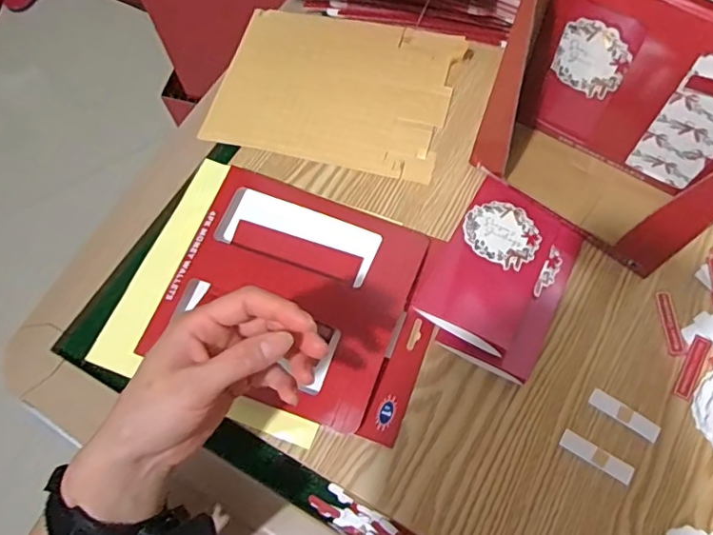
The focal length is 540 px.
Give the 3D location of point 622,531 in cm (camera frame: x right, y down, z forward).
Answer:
(19.9, 19.8, 39.5)

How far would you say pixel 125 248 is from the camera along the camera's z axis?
19.82 inches

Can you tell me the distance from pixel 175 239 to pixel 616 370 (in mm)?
400

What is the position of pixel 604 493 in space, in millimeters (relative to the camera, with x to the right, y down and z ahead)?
(191, 174, 407)

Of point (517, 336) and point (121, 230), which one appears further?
point (121, 230)

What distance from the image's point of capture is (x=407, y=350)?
459 millimetres

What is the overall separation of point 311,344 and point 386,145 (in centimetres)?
28.5

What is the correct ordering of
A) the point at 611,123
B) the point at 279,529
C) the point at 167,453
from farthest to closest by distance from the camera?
the point at 611,123 > the point at 279,529 > the point at 167,453

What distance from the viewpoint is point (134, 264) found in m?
0.503

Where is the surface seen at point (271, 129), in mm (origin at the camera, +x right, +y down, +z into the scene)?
(-83, -137, 549)

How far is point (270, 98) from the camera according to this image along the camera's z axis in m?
0.563

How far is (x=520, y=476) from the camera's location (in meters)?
0.416

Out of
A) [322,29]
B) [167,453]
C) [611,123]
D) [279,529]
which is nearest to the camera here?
[167,453]

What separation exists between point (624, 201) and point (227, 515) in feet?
1.426

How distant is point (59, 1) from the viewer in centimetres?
133.7

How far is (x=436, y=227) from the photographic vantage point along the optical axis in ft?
1.662

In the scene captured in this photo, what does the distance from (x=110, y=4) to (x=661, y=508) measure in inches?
62.92

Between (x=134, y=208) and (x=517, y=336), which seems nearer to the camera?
(x=517, y=336)

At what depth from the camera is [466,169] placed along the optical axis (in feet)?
1.720

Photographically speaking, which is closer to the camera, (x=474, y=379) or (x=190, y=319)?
(x=190, y=319)

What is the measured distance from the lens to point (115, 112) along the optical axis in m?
1.547

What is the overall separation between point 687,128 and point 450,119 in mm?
216

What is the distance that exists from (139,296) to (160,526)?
21.4 centimetres
